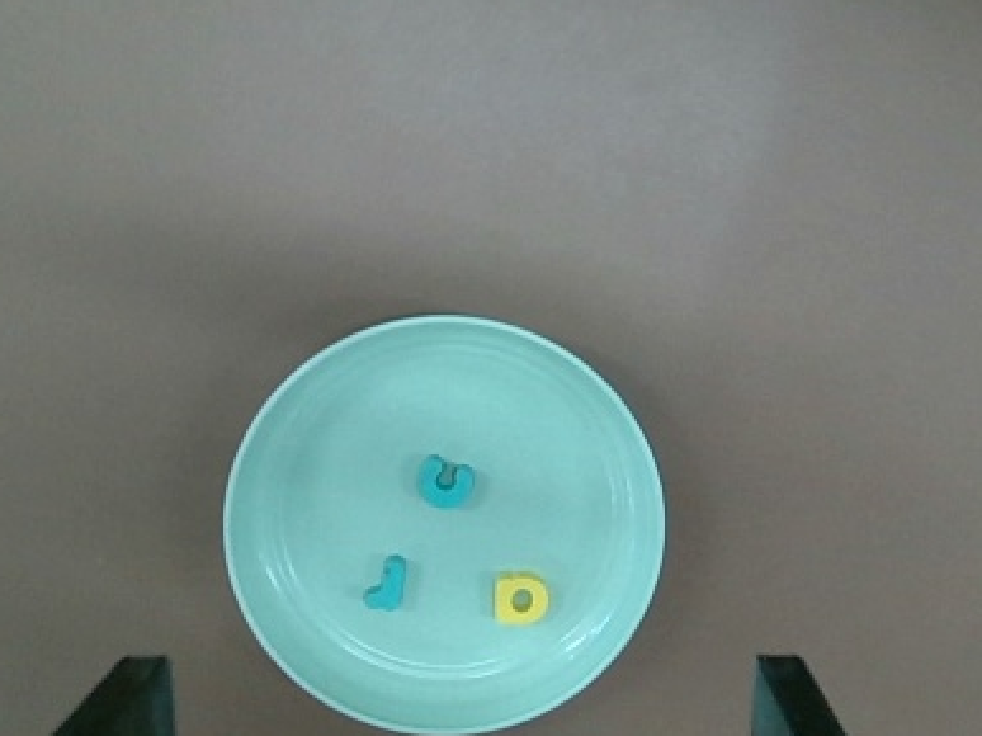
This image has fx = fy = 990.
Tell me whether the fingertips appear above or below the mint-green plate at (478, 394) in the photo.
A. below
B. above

A. below

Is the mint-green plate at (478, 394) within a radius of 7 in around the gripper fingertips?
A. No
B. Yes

A. No

